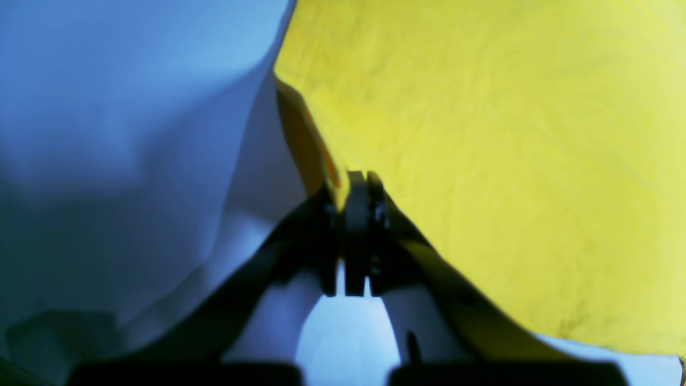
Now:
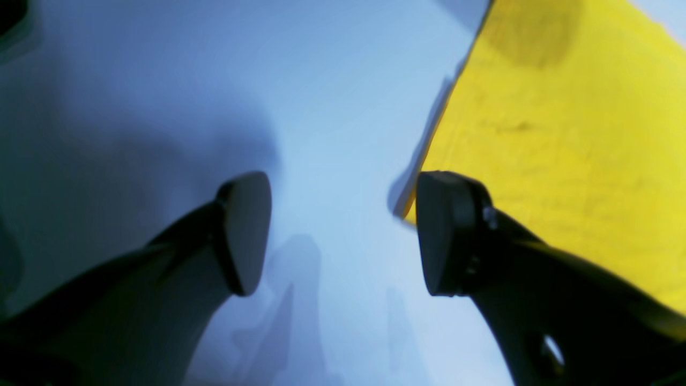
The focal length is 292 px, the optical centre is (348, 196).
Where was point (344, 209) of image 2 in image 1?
[223, 24]
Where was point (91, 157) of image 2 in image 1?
out of view
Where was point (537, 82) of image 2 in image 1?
out of view
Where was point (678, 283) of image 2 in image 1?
[575, 87]
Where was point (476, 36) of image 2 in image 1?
out of view
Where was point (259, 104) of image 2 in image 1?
out of view
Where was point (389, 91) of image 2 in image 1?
out of view
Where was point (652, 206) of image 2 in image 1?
[552, 20]
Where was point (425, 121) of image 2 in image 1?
out of view
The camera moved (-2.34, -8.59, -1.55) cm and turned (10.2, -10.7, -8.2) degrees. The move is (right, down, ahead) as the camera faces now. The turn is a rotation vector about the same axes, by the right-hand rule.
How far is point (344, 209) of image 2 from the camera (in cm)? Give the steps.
Same point in image 1: (223, 24)
Lens distortion: small
Corrected for the turn = (223, 24) rotated by (-10.2, 10.7, 8.2) degrees = (309, 84)
Parallax in y = 84 - 209 = -125 px
Pixels from centre = 84 - 196 = -112 px
Depth = (focal length · move down - pixels from centre · move ahead) / parallax = (292 · (-8.59) - (-112) · (-1.55)) / (-125) = (-2508.28 - 173.6) / (-125) = -2681.88 / (-125) = 21.5 cm
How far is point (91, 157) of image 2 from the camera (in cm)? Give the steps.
Same point in image 1: out of view, so can't triangulate
Depth by eye ≈ 20.3 cm
